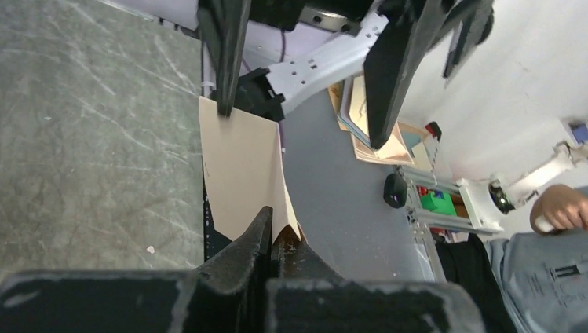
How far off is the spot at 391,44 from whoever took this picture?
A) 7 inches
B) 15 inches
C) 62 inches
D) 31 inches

A) 7 inches

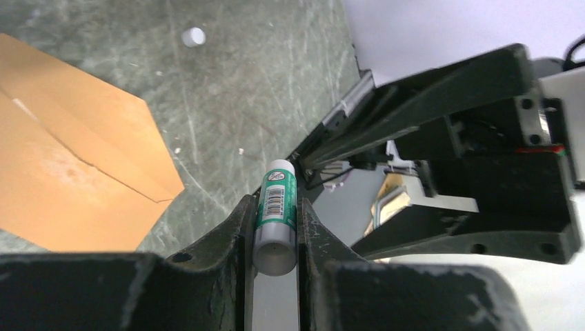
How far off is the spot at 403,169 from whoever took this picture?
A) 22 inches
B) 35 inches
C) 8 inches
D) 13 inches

B) 35 inches

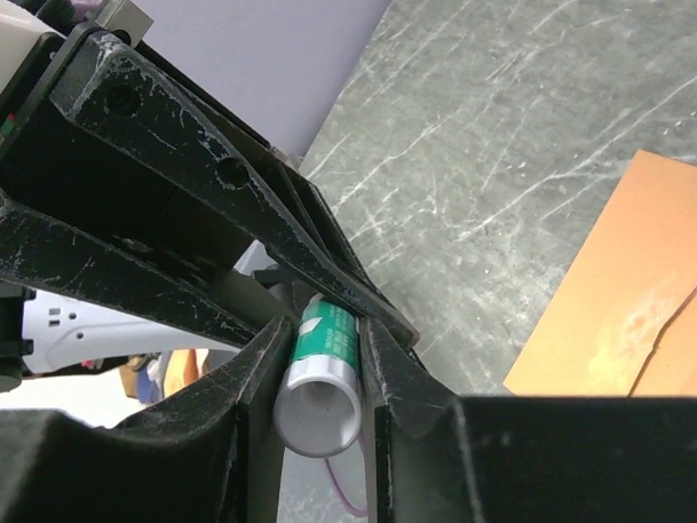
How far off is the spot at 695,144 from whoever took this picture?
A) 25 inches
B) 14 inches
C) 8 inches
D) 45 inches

B) 14 inches

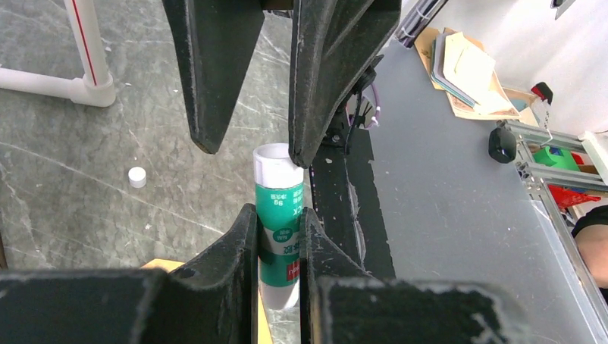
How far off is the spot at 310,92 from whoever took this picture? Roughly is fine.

4 inches

